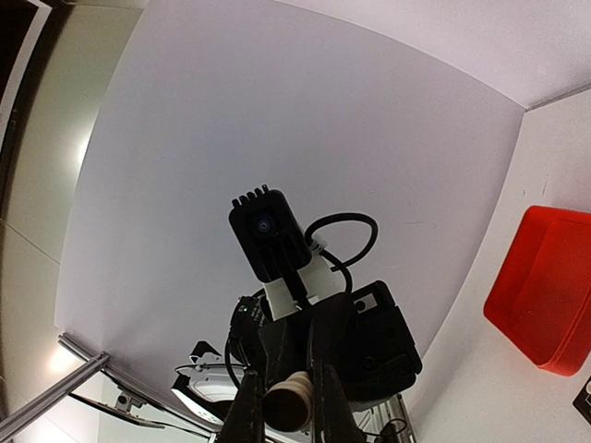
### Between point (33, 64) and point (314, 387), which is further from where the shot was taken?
point (33, 64)

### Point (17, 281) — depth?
1115 mm

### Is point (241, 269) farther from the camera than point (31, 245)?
no

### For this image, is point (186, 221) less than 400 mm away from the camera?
no

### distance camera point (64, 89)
992 mm

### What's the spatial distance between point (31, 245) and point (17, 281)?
249 mm

